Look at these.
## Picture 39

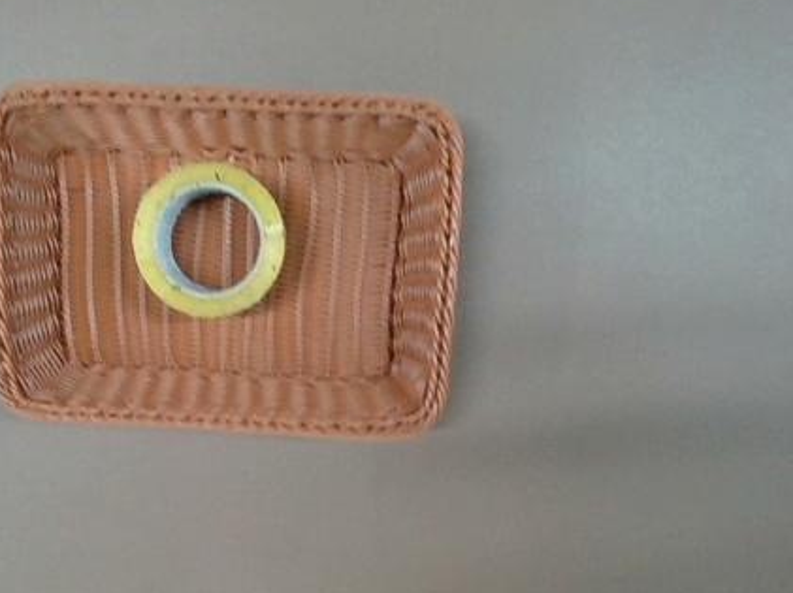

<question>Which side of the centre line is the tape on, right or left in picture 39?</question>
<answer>left</answer>
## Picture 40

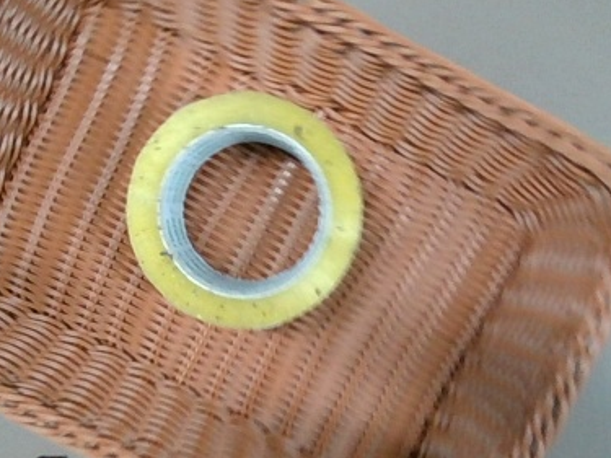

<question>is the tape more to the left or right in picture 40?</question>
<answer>left</answer>
